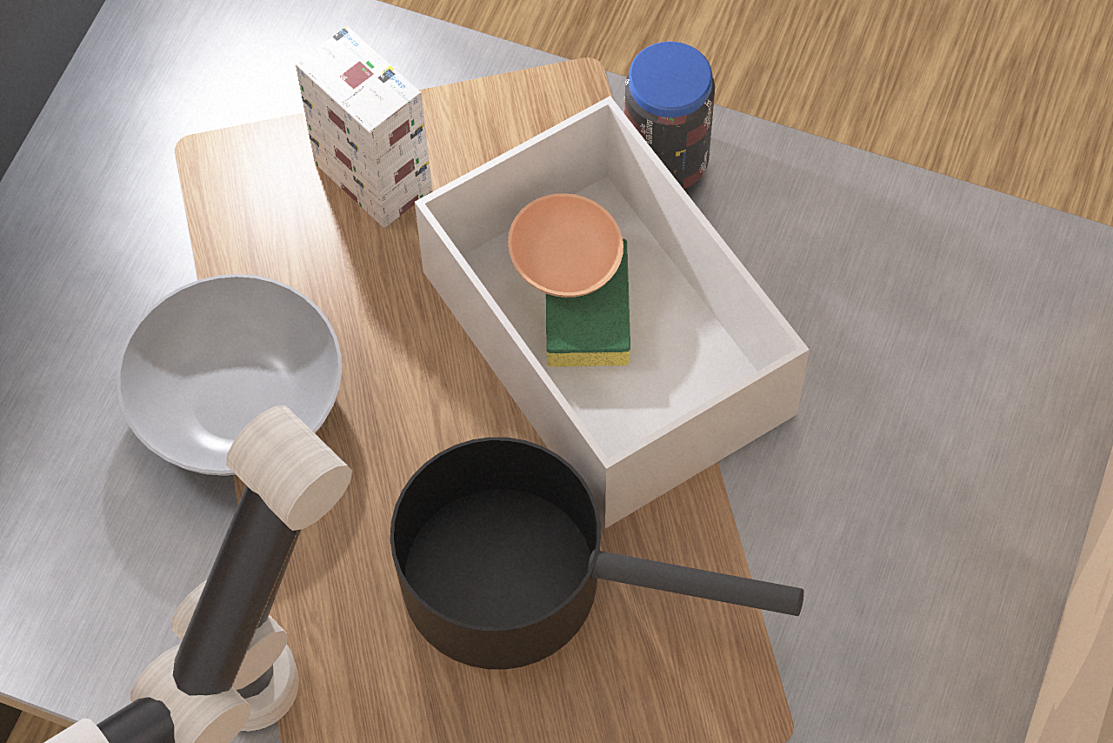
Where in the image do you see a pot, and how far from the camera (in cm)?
[523,556], 192.2 cm

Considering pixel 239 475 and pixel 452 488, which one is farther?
pixel 452 488

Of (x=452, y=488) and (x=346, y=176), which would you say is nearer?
(x=452, y=488)

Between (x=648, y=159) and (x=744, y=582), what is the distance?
15.80 inches

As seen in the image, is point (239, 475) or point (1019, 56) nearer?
point (239, 475)

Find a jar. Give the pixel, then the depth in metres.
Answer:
(673, 106), 1.972 metres

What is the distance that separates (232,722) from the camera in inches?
67.23

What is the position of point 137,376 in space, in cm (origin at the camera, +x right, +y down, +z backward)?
(-36.2, 0.4, -197.1)

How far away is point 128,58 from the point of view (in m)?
2.169

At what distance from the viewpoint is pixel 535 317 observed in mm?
2029

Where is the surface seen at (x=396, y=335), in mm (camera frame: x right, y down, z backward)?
(-143, -32, -2026)

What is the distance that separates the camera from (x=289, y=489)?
160.9 cm

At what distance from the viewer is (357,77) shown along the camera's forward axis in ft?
6.437

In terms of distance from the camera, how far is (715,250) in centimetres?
193.9

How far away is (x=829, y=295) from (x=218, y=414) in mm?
552

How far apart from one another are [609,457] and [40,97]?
645 mm

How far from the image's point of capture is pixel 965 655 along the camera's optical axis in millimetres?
1882

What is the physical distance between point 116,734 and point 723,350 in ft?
2.122

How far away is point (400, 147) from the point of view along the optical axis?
1.994 metres
